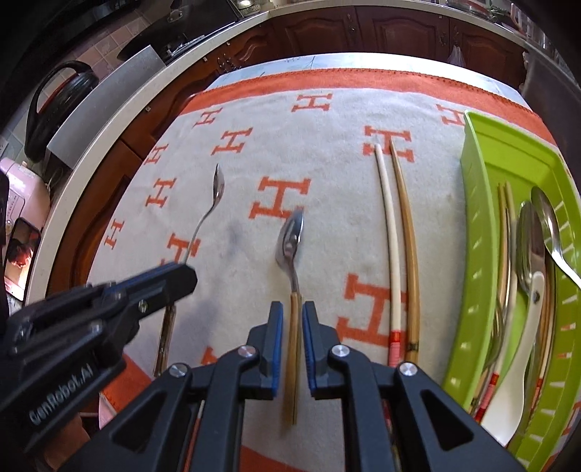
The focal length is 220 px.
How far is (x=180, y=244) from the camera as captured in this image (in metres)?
0.194

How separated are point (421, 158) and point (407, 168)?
2.1 cm

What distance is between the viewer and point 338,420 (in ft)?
0.342

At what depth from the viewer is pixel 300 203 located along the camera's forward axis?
17.1 cm

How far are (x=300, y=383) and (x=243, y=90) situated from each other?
0.404 metres

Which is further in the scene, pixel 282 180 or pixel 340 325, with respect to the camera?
pixel 282 180

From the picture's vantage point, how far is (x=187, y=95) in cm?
41.9

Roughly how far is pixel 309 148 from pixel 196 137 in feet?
0.607

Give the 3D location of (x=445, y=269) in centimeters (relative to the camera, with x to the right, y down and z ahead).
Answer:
(10.1, 1.3, 12.0)

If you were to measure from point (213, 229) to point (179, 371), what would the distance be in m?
0.144

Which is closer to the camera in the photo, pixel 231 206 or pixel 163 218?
pixel 231 206

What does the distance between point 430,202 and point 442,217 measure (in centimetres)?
1.5

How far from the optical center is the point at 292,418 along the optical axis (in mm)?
112

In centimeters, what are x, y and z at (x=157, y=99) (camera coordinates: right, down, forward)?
(-30.3, -34.2, 34.5)

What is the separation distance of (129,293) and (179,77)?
0.563 m

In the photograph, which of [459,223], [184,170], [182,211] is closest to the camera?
[459,223]

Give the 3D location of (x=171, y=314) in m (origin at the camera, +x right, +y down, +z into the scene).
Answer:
(-0.067, 0.036, 0.108)

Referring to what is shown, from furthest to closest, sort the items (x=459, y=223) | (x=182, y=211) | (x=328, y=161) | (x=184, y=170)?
1. (x=184, y=170)
2. (x=182, y=211)
3. (x=328, y=161)
4. (x=459, y=223)

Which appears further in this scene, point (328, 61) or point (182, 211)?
point (328, 61)

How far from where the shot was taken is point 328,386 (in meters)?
0.064

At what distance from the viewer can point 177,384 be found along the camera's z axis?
0.181 ft

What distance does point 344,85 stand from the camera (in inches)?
8.96

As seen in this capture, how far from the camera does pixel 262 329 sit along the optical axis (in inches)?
3.71
